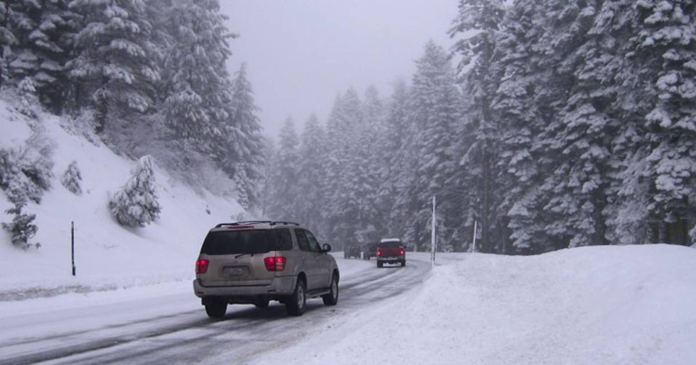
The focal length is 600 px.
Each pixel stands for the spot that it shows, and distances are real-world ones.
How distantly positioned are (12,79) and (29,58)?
178 cm

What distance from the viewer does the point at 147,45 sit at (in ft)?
115

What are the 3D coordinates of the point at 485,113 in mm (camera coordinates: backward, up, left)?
(-43406, 4999, -9976)

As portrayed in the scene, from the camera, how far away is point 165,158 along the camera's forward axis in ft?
131

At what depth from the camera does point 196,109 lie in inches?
1567

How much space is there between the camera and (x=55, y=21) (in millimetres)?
33094

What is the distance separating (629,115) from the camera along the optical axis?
27.9 meters

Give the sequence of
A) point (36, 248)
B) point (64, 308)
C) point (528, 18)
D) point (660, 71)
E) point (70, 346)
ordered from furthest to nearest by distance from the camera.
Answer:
point (528, 18) → point (660, 71) → point (36, 248) → point (64, 308) → point (70, 346)

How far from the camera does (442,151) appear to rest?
2127 inches

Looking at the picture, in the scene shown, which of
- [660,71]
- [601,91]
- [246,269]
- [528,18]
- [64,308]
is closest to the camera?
[246,269]

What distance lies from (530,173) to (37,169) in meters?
26.6

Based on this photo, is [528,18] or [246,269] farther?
[528,18]

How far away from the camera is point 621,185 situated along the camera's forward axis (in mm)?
27828

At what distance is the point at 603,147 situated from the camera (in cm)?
3000

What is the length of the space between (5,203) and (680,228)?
24841mm

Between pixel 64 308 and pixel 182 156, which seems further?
pixel 182 156

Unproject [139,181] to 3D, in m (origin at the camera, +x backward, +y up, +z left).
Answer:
(-26.81, 0.03, 9.33)

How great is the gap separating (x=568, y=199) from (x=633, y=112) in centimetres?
633

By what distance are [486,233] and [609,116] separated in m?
13.0

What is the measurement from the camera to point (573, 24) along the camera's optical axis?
3178 cm

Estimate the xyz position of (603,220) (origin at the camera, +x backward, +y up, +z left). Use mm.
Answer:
(-30922, -1975, -13181)

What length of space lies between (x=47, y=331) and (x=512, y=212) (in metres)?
29.4

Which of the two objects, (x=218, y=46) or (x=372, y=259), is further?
(x=372, y=259)
